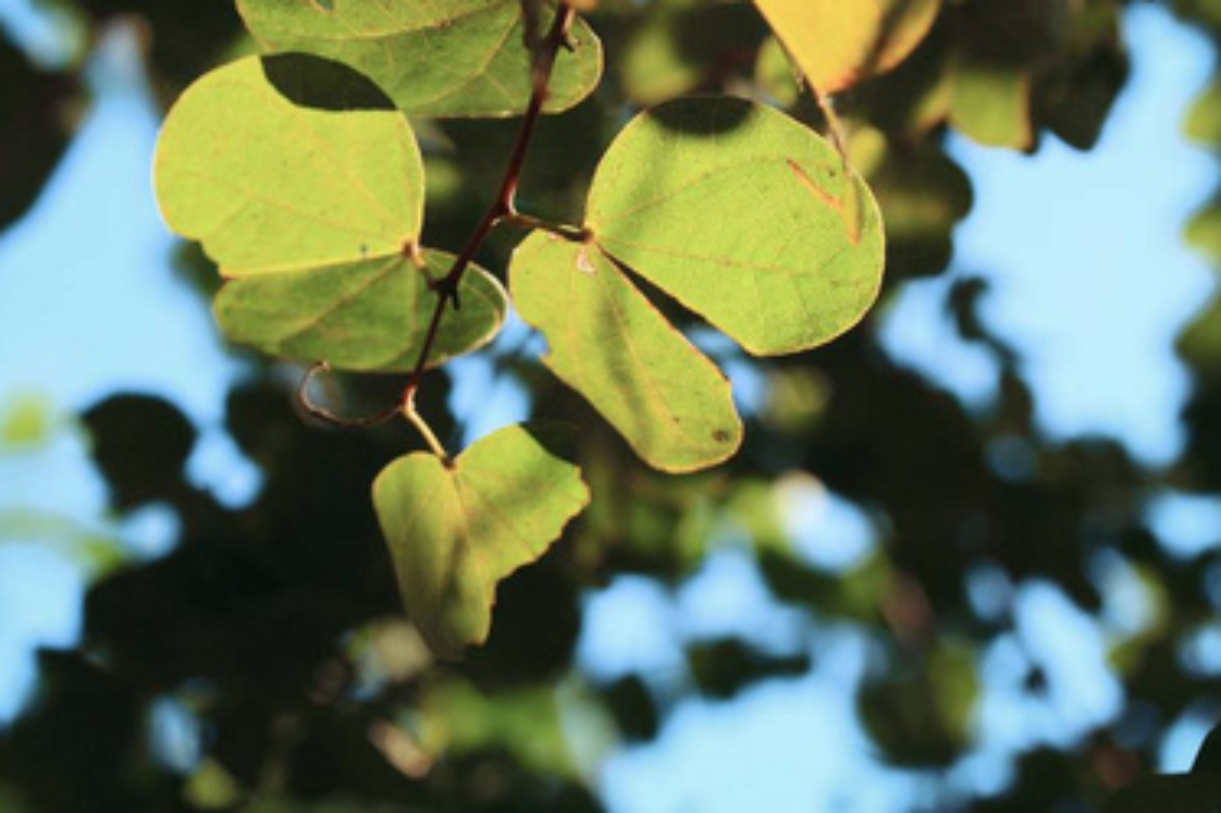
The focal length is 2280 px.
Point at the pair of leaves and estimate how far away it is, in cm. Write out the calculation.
Pixel: (706, 253)
Edges: (579, 390), (824, 142)
Apparent span = √((824 - 579)² + (390 - 142)²) = 349 px
Physical span ≈ 4.9 cm
Distance from the camera = focal length · physical span / apparent span = 2280 · 4.9 / 349 = 32.0 cm
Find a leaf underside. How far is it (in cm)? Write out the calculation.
Pixel: (311, 220)
Edges: (194, 86), (439, 360)
Apparent span = √((439 - 194)² + (360 - 86)²) = 368 px
Physical span ≈ 5.3 cm
Distance from the camera = focal length · physical span / apparent span = 2280 · 5.3 / 368 = 32.8 cm
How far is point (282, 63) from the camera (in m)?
0.314
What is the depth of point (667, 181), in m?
0.322
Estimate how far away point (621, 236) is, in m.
0.328
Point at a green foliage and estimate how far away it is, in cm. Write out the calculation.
Pixel: (475, 524)
Edges: (406, 605), (553, 429)
Apparent span = √((553 - 406)² + (605 - 429)²) = 229 px
Physical span ≈ 3.4 cm
Distance from the camera = focal length · physical span / apparent span = 2280 · 3.4 / 229 = 33.9 cm
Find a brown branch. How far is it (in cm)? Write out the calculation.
Pixel: (497, 200)
Edges: (406, 406), (572, 11)
Apparent span = √((572 - 406)² + (406 - 11)²) = 428 px
Physical span ≈ 6.2 cm
Distance from the camera = focal length · physical span / apparent span = 2280 · 6.2 / 428 = 33.0 cm
